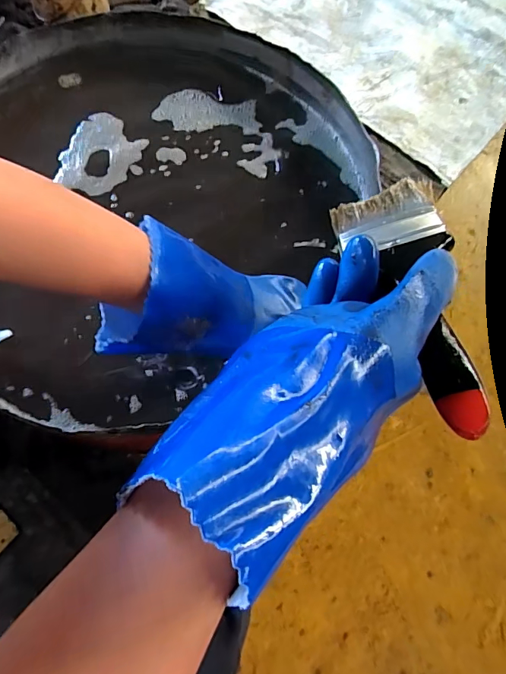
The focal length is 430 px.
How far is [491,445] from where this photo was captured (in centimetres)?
79.7

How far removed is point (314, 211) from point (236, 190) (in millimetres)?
104

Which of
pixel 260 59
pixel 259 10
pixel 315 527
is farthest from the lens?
pixel 259 10

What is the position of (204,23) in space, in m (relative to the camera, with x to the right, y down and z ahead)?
(-0.068, -0.443, 0.601)

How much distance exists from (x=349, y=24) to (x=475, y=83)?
0.375m

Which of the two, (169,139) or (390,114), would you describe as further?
(390,114)

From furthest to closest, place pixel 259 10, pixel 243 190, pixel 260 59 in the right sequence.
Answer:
pixel 259 10 > pixel 260 59 > pixel 243 190

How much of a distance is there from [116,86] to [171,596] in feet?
2.254

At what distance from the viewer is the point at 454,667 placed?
2.084ft

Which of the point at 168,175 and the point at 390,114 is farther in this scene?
the point at 390,114

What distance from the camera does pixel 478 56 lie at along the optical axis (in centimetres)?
111.6

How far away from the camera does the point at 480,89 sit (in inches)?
42.38

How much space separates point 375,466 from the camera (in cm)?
74.6

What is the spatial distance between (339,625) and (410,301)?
2.161ft

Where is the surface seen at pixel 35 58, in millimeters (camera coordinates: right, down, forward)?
(-311, -398, 607)

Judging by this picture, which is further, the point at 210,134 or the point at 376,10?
the point at 376,10

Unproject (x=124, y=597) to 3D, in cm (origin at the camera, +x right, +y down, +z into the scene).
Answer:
(-5.1, 10.4, 16.9)

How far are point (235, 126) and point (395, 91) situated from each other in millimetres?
694

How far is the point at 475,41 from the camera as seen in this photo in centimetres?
112.5

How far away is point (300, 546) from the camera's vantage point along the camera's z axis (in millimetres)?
714

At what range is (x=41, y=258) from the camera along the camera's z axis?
0.272 meters

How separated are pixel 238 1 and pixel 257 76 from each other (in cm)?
77.5

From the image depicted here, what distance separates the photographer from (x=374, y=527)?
0.719 meters
